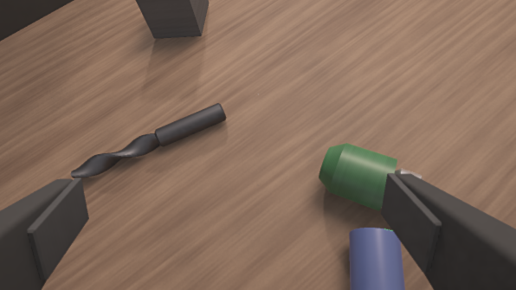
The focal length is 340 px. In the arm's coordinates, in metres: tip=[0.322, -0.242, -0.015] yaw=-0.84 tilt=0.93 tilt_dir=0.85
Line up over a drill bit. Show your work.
Drill bit: at (153, 140)
Spot straight below the gripper: (259, 247)
Gap right in the image ~ -0.059 m
Gap up in the image ~ 0.063 m
Image right, in the arm's axes = (cos(yaw), sin(yaw)) = (cos(-0.84), sin(-0.84)) = (0.667, -0.745)
Image up, in the arm's axes = (-sin(yaw), cos(yaw)) = (0.745, 0.667)
Move = gap right * image right + gap up * image up = -0.059 * (0.667, -0.745) + 0.063 * (0.745, 0.667) = (0.008, 0.086) m
Target = tip + move = (0.322, -0.242) + (0.008, 0.086) = (0.330, -0.156) m
Length of the move = sqrt(0.008**2 + 0.086**2) = 0.086 m
Lined up to begin with (within 0.02 m)? 0.086 >= 0.02, so no
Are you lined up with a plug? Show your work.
Plug: at (358, 174)
Spot straight below the gripper: (259, 247)
Gap right in the image ~ 0.048 m
Gap up in the image ~ 0.024 m
Image right, in the arm's axes = (cos(yaw), sin(yaw)) = (cos(-0.84), sin(-0.84)) = (0.667, -0.745)
Image up, in the arm's axes = (-sin(yaw), cos(yaw)) = (0.745, 0.667)
Move = gap right * image right + gap up * image up = 0.048 * (0.667, -0.745) + 0.024 * (0.745, 0.667) = (0.050, -0.020) m
Target = tip + move = (0.322, -0.242) + (0.050, -0.020) = (0.372, -0.262) m
Length of the move = sqrt(0.050**2 + (-0.020)**2) = 0.054 m
Lined up (within 0.02 m)? 0.054 >= 0.02, so no
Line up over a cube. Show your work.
Cube: at (173, 6)
Spot straight below the gripper: (259, 247)
Gap right in the image ~ -0.048 m
Gap up in the image ~ 0.157 m
Image right, in the arm's axes = (cos(yaw), sin(yaw)) = (cos(-0.84), sin(-0.84)) = (0.667, -0.745)
Image up, in the arm's axes = (-sin(yaw), cos(yaw)) = (0.745, 0.667)
Move = gap right * image right + gap up * image up = -0.048 * (0.667, -0.745) + 0.157 * (0.745, 0.667) = (0.085, 0.140) m
Target = tip + move = (0.322, -0.242) + (0.085, 0.140) = (0.407, -0.102) m
Length of the move = sqrt(0.085**2 + 0.140**2) = 0.164 m
Lined up to begin with (within 0.02 m)? 0.164 >= 0.02, so no
